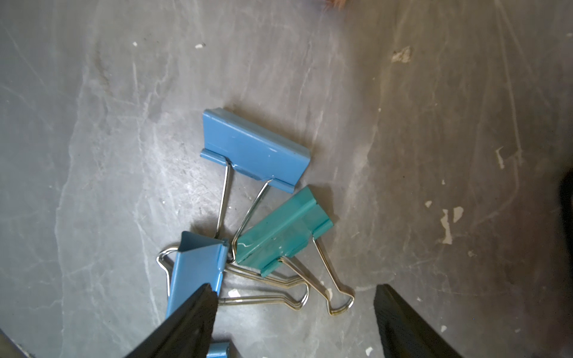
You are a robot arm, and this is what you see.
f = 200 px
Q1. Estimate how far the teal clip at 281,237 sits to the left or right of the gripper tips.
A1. 0.7 centimeters to the left

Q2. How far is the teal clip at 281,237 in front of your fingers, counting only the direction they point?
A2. 2.4 centimeters

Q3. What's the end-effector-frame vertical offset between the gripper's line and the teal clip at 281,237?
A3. 1.1 centimeters up

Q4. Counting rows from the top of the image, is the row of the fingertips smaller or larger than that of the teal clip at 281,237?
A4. larger

